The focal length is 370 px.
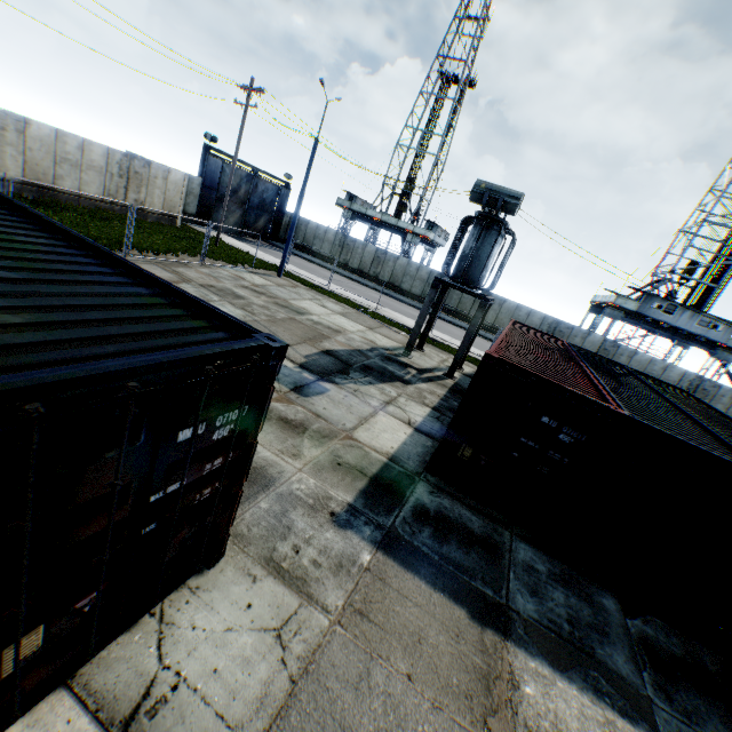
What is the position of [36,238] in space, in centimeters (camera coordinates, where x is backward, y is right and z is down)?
(-423, -382, -148)

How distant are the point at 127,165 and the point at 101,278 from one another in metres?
23.1

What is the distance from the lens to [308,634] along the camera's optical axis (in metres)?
4.18

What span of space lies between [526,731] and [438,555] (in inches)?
88.7

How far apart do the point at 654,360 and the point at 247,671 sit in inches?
1398

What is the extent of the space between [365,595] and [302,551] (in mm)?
1027

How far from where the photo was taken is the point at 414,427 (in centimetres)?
1011

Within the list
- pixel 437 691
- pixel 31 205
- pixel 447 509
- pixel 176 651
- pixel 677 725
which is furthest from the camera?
pixel 31 205

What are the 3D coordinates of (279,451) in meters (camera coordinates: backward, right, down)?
(-7.04, -1.66, 1.64)

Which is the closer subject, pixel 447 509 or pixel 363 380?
pixel 447 509

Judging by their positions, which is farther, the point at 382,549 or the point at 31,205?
the point at 31,205

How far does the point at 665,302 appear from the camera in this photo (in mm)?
31234

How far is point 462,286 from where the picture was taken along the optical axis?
14586 millimetres

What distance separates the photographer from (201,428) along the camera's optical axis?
10.5 feet

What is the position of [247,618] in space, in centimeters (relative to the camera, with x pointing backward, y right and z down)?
(-411, -133, 283)

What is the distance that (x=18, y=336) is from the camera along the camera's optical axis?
2377 millimetres

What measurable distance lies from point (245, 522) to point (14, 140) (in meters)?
22.1

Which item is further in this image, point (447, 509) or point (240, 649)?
point (447, 509)

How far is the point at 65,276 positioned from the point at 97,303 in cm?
69

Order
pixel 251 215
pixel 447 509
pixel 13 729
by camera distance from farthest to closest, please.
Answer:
1. pixel 251 215
2. pixel 447 509
3. pixel 13 729

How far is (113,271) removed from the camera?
4148mm

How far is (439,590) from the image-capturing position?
5.39 m

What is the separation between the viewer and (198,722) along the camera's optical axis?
320cm
